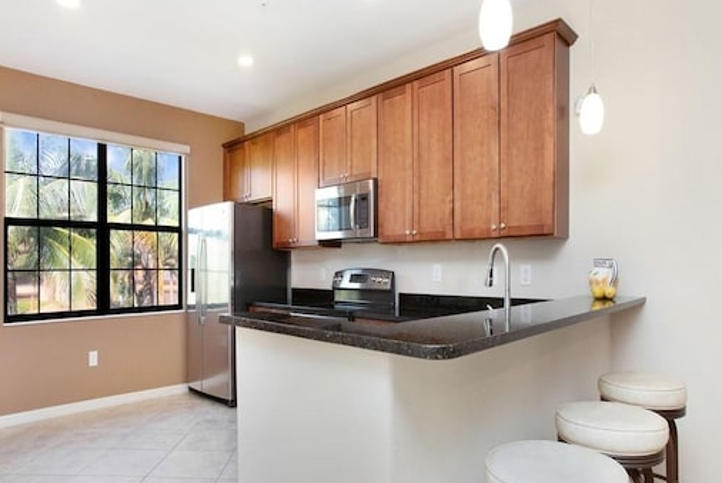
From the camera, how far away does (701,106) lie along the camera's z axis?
232cm

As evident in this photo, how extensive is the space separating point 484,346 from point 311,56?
9.76 feet

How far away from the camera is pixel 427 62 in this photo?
135 inches

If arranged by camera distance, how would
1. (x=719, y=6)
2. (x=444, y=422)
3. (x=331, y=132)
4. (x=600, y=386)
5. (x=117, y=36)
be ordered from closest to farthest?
1. (x=444, y=422)
2. (x=600, y=386)
3. (x=719, y=6)
4. (x=117, y=36)
5. (x=331, y=132)

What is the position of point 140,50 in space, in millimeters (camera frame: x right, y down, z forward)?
(-1603, -1377, 3323)

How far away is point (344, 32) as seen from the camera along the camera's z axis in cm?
314

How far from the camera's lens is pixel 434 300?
333cm

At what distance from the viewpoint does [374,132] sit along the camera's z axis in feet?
11.2

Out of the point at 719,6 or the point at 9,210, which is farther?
the point at 9,210

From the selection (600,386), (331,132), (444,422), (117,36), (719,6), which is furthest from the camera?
(331,132)

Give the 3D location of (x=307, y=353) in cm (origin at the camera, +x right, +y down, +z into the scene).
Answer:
(-17, 35, 141)

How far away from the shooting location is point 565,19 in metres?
2.76

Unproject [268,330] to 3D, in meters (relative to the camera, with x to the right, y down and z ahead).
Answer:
(-0.29, 0.28, 1.40)

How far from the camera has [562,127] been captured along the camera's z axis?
2608 mm

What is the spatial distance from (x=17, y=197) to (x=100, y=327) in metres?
1.25

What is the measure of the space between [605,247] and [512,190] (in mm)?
593

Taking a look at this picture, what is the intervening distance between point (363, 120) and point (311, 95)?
1028 millimetres

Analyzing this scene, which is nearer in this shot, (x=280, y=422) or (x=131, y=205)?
(x=280, y=422)

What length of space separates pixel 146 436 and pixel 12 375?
1.27 metres

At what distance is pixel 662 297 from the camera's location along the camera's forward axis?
2398 millimetres

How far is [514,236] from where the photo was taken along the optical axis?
8.68ft

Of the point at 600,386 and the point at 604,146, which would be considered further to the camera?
the point at 604,146

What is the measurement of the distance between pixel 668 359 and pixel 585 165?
113cm
